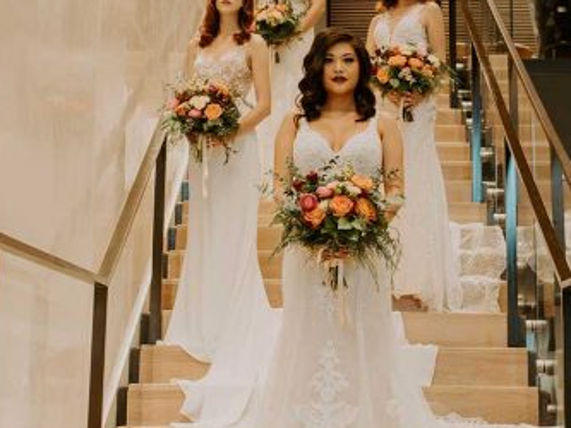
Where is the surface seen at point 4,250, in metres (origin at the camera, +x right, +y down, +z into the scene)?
(-0.83, 0.11, 3.57)

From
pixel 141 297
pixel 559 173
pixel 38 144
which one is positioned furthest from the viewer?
pixel 141 297

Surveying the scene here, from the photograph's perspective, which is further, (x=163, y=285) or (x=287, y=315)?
(x=163, y=285)

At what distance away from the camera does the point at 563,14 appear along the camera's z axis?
33.7 ft

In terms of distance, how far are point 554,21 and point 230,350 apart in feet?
18.6

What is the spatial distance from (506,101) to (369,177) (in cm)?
262

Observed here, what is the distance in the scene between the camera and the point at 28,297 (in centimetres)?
418

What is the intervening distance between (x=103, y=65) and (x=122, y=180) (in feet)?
2.16

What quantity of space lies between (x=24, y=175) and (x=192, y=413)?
171cm

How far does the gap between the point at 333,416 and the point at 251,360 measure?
1.28 m

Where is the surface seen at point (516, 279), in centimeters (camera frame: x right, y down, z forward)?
(121, 35, 617)

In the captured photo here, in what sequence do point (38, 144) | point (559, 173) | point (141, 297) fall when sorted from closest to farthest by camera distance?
point (38, 144), point (559, 173), point (141, 297)

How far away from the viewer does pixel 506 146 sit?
6902 mm

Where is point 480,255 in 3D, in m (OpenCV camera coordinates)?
(1.16, 0.25, 7.00)

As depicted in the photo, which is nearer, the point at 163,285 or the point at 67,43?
the point at 67,43

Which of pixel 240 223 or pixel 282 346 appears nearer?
pixel 282 346

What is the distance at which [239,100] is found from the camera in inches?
268

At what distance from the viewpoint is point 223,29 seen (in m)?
7.06

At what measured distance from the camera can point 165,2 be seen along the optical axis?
7175mm

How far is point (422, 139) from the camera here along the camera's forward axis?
7.28 meters

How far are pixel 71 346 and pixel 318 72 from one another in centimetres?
157

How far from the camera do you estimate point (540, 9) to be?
33.7 ft

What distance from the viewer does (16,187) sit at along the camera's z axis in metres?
4.04
